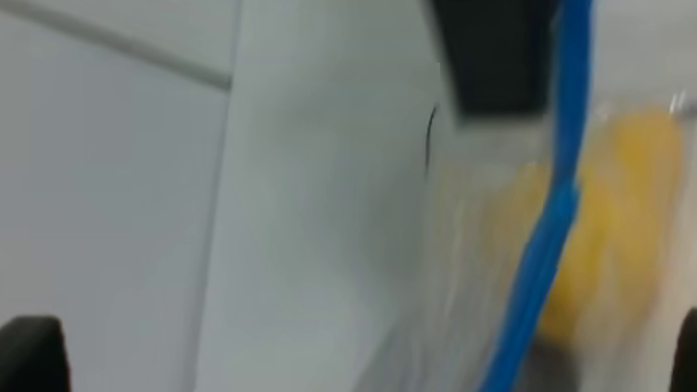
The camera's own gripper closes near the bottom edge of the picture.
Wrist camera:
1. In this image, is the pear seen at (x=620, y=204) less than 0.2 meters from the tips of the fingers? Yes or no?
no
